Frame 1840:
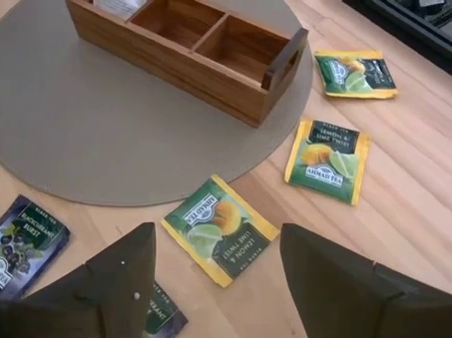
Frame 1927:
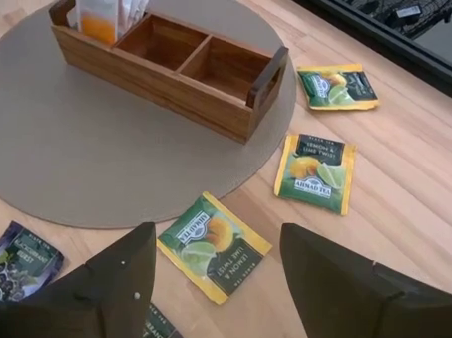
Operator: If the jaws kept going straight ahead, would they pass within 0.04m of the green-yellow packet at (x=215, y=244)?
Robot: no
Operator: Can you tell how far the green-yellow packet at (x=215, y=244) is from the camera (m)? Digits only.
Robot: 0.270
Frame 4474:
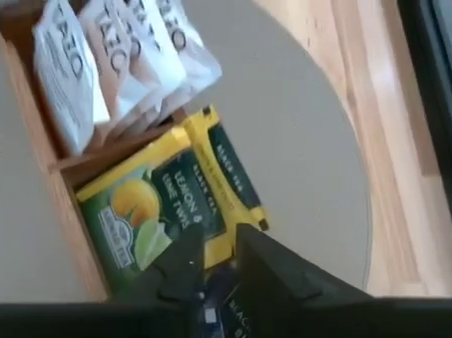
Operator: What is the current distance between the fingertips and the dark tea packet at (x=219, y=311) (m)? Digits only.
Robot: 0.040
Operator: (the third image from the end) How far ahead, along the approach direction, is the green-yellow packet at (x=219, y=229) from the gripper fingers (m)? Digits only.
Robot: 0.141
